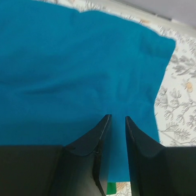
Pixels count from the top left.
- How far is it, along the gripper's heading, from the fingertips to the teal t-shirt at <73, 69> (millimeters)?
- That'd be 52 millimeters.
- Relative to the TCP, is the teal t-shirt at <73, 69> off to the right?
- Nope
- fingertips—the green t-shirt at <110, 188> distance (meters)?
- That's about 0.110 meters.
